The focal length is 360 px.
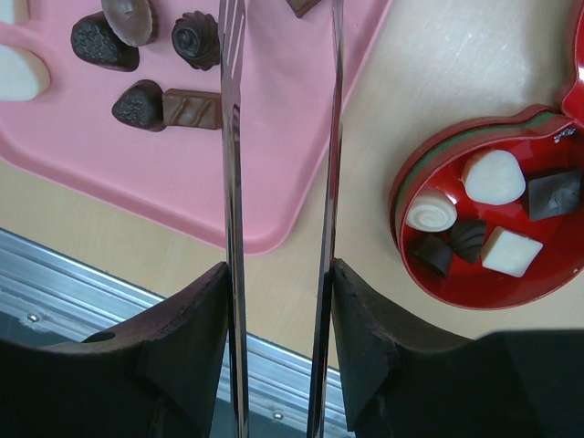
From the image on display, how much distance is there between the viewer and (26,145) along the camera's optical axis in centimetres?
24.4

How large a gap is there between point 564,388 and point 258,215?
0.736 feet

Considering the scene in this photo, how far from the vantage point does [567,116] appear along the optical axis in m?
0.177

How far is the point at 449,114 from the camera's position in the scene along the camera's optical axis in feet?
0.682

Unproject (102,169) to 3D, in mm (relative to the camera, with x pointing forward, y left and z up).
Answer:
(246, 131, 36)

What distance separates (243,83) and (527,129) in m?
0.156

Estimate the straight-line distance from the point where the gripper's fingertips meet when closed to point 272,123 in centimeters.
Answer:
10.6

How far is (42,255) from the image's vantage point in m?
0.290

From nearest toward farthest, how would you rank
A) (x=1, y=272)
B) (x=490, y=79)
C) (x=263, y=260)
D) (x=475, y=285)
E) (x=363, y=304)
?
(x=363, y=304) < (x=490, y=79) < (x=475, y=285) < (x=263, y=260) < (x=1, y=272)

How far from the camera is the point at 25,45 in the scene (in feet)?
0.698

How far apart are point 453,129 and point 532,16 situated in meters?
0.064

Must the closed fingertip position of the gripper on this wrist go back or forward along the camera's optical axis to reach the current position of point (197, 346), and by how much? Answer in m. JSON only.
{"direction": "back", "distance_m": 0.055}

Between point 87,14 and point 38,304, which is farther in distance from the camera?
point 38,304

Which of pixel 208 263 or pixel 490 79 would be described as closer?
pixel 490 79

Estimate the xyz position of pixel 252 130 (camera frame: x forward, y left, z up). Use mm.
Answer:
(223, 26, 56)

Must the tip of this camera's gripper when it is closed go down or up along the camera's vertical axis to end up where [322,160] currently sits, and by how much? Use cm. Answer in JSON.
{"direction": "up", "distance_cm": 5.8}

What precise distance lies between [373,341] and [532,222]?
0.200 metres

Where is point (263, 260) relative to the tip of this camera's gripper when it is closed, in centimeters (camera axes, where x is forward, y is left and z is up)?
(11.9, 1.7, -0.9)

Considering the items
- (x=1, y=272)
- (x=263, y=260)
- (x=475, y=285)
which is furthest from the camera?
(x=1, y=272)

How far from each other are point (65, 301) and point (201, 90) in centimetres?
22.8

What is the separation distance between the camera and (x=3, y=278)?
306 mm

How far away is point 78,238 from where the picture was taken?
278 mm

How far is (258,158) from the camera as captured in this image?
0.230 metres

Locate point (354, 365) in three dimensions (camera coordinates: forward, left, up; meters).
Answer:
(0.094, -0.016, -0.037)

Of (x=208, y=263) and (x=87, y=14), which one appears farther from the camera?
(x=208, y=263)

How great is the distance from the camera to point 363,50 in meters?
0.195

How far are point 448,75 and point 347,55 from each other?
0.188 ft
